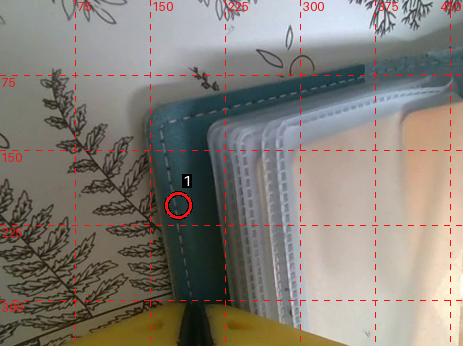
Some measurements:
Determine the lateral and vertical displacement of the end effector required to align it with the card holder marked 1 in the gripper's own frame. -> To center the card holder marked 1 on the tool axis, the gripper moves 5 mm left and 29 mm up.
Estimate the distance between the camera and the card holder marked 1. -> The estimated depth of the card holder marked 1 from the camera is 85 mm.
